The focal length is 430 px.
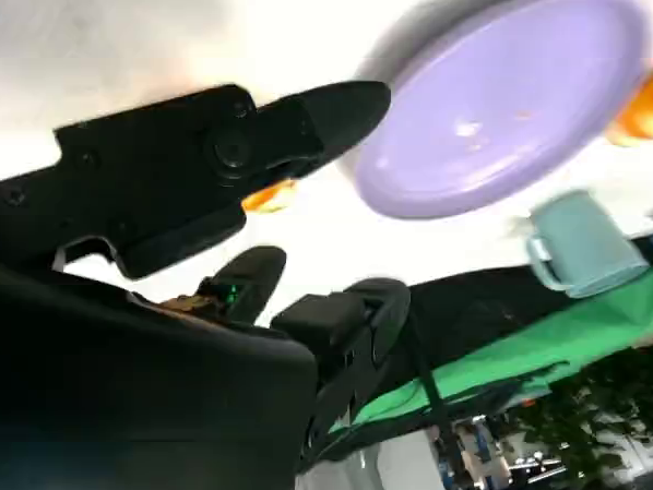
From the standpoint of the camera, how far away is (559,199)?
47.2cm

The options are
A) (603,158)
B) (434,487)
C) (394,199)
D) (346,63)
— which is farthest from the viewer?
(434,487)

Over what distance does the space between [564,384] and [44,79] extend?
454.8 centimetres

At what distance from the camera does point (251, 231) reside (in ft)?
1.133

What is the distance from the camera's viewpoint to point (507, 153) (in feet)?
1.132

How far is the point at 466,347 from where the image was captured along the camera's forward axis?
2.949 ft

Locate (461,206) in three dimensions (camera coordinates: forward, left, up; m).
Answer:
(0.371, -0.117, 0.033)

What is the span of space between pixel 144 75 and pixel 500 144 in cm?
25.8

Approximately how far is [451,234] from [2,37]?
1.332ft

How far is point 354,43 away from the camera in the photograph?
0.226 metres

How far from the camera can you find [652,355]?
3448mm

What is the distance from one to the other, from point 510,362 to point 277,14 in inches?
35.52

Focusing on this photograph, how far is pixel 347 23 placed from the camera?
0.215 m

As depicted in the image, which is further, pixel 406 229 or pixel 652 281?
pixel 652 281

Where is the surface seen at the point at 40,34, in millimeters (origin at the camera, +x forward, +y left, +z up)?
(176, 118, 87)

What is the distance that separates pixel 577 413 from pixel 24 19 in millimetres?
4574

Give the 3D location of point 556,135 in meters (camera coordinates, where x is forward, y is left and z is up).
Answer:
(0.335, -0.180, 0.086)

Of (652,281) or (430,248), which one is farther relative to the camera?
(652,281)

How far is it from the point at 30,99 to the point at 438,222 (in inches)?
13.65

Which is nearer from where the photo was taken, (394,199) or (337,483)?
(394,199)

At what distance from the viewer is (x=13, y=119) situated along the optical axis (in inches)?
8.10

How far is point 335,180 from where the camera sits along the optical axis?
0.318 m

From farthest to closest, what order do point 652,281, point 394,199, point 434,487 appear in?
point 434,487
point 652,281
point 394,199
